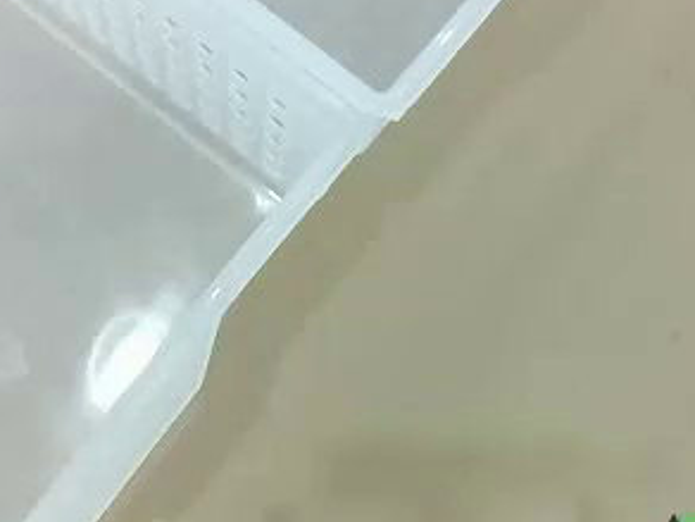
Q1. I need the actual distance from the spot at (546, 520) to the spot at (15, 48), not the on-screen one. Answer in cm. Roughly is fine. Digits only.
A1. 23

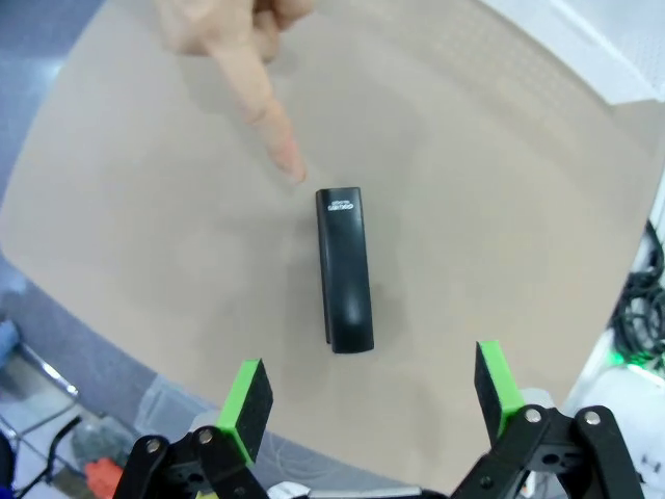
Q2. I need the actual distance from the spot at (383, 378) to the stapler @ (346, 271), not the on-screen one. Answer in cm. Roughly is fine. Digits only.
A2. 11

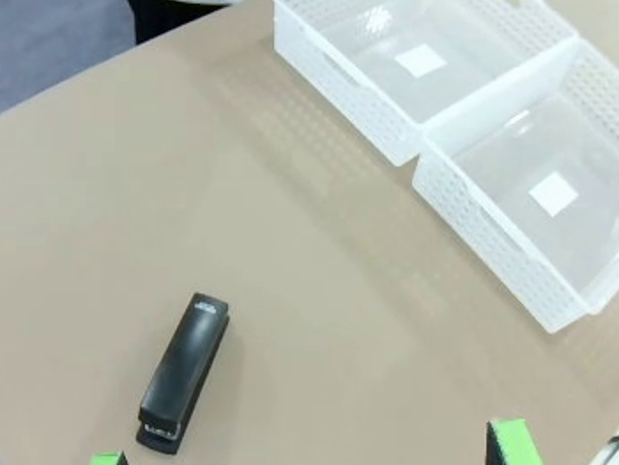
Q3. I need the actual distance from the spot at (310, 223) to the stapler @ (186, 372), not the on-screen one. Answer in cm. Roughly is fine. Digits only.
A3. 19

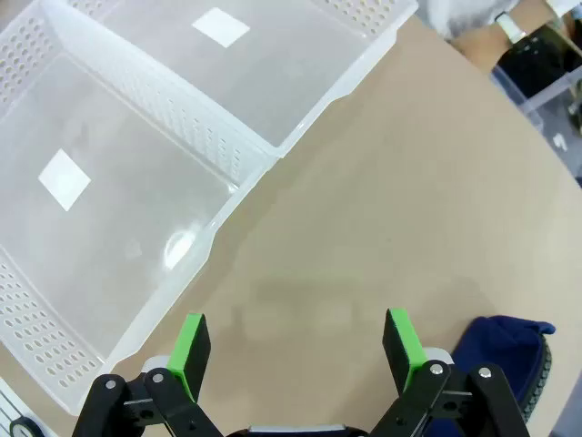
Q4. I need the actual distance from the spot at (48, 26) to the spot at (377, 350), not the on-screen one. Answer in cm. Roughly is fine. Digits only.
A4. 44

